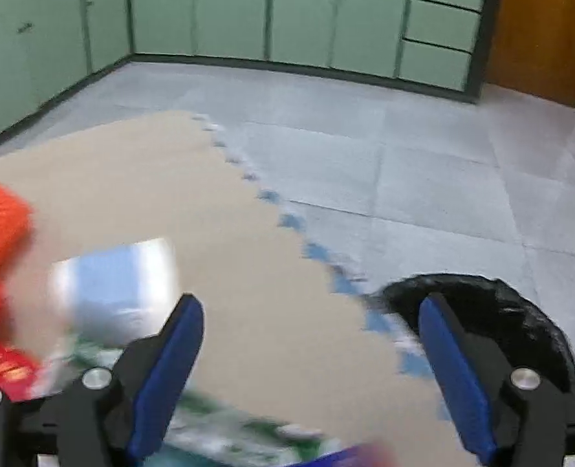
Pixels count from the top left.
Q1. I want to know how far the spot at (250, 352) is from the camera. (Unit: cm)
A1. Roughly 23.4cm.

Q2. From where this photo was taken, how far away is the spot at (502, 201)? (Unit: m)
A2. The spot at (502, 201) sits about 1.262m away.

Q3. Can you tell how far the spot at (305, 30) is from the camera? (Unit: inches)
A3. Roughly 76.9in from the viewpoint.

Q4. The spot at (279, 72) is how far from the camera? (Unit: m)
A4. 2.149m or so.

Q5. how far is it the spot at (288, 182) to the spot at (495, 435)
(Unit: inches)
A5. It comes to 49.5in.

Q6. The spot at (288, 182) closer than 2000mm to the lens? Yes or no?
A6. Yes

